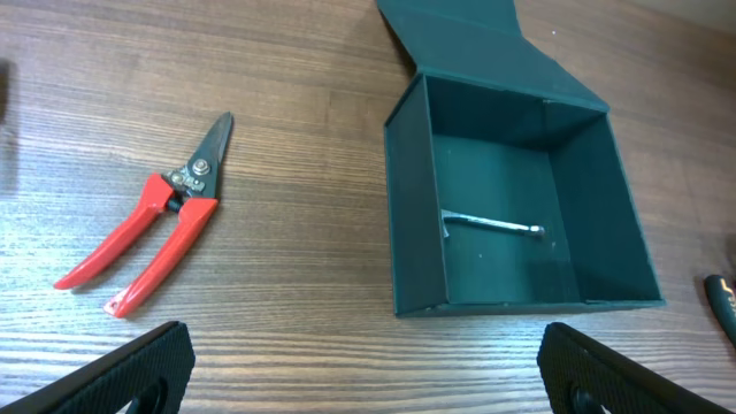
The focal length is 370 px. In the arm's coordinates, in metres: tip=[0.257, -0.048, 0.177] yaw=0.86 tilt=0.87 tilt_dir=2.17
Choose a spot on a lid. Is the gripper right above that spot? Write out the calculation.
Lid: pixel (466, 45)
Spot straight below the gripper: (286, 347)
Gap right in the image ≈ 0.146 m
Gap up in the image ≈ 0.283 m
Image right, in the arm's axes = (cos(yaw), sin(yaw)) = (cos(0.86), sin(0.86)) = (0.652, 0.758)
Image up, in the arm's axes = (-sin(yaw), cos(yaw)) = (-0.758, 0.652)
Move = gap right * image right + gap up * image up = 0.146 * (0.652, 0.758) + 0.283 * (-0.758, 0.652) = (-0.119, 0.295) m
Goal = tip + move = (0.257, -0.048) + (-0.119, 0.295) = (0.138, 0.247) m
Length of the move = sqrt((-0.119)^2 + 0.295^2) = 0.318 m
Lined up (within 0.02 m)? 0.318 >= 0.02, so no
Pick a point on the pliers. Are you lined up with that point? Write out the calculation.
Pliers: pixel (179, 191)
Spot straight below the gripper: (286, 347)
Gap right in the image ≈ -0.086 m
Gap up in the image ≈ 0.105 m
Image right, in the arm's axes = (cos(yaw), sin(yaw)) = (cos(0.86), sin(0.86)) = (0.652, 0.758)
Image up, in the arm's axes = (-sin(yaw), cos(yaw)) = (-0.758, 0.652)
Move = gap right * image right + gap up * image up = -0.086 * (0.652, 0.758) + 0.105 * (-0.758, 0.652) = (-0.136, 0.003) m
Goal = tip + move = (0.257, -0.048) + (-0.136, 0.003) = (0.121, -0.045) m
Length of the move = sqrt((-0.136)^2 + 0.003^2) = 0.136 m
Lined up (within 0.02 m)? 0.136 >= 0.02, so no
